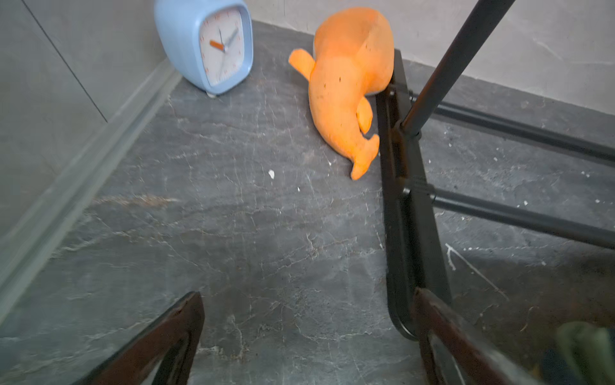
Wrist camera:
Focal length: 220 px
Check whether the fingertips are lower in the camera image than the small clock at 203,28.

Yes

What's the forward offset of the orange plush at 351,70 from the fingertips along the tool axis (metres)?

0.218 metres

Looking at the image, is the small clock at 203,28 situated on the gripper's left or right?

Left

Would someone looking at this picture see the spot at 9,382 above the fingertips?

No

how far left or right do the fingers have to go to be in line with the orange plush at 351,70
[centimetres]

Right by 5.2 centimetres

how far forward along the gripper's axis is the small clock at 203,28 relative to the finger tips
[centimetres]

20.9 centimetres

